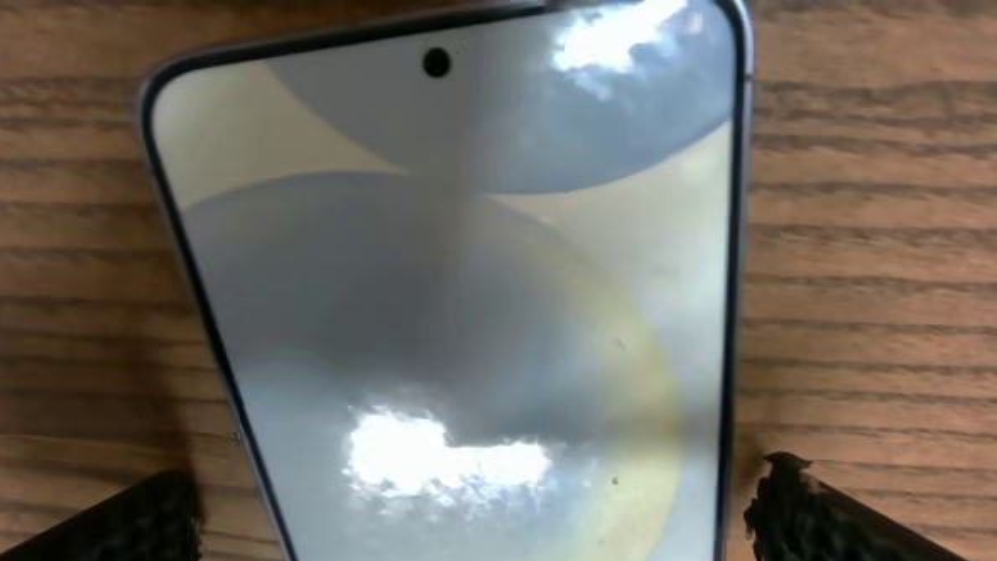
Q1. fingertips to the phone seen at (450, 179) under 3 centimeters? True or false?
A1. False.

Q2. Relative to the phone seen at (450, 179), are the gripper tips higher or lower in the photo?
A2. Lower.

